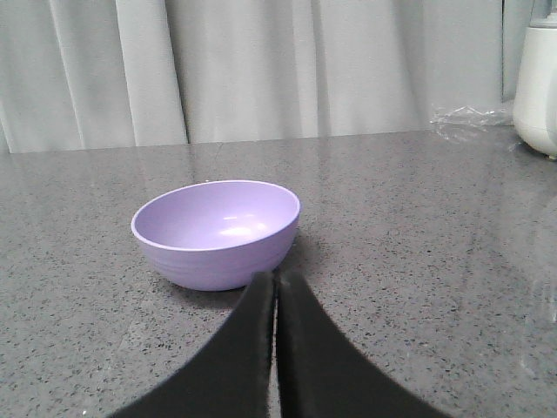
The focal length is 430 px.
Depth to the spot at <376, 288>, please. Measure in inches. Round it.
13 inches

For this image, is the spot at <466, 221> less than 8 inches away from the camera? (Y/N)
N

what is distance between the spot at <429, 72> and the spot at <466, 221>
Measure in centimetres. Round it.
41 centimetres

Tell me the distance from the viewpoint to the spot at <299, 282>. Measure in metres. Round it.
0.11 metres

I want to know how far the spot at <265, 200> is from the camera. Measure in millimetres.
387 millimetres

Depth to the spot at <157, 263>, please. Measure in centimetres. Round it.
31 centimetres

